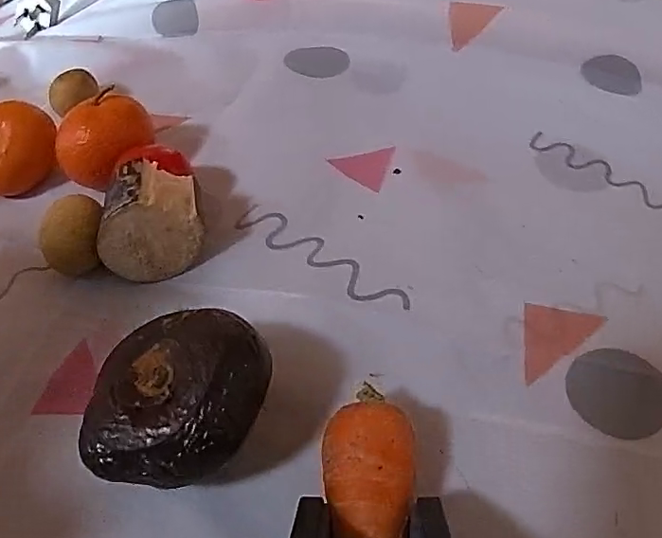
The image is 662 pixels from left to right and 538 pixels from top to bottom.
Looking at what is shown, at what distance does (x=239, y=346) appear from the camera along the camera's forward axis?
0.127 meters

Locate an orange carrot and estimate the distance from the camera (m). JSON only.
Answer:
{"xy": [372, 466], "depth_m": 0.113}

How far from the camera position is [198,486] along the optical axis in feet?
0.429

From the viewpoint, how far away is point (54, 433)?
5.64 inches

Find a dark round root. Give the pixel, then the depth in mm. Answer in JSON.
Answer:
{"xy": [175, 397], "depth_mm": 121}

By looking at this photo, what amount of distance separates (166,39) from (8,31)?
202 millimetres

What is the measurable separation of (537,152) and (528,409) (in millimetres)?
117

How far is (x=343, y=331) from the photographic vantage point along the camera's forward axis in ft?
0.528

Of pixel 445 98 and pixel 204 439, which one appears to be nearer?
pixel 204 439

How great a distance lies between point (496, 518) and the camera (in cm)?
12.0

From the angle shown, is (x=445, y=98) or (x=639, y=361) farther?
(x=445, y=98)

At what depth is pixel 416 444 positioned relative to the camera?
0.444ft

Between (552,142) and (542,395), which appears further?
(552,142)

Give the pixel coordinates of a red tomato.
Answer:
[166,160]

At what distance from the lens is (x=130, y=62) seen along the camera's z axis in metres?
0.295

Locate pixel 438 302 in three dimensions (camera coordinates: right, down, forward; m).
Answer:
(0.031, 0.009, 0.166)

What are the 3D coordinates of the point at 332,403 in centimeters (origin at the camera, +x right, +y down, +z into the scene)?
(0.0, 3.4, 14.5)

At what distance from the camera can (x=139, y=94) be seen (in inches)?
10.71

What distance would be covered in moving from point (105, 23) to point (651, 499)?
0.371 meters

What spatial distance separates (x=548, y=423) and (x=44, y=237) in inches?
6.49
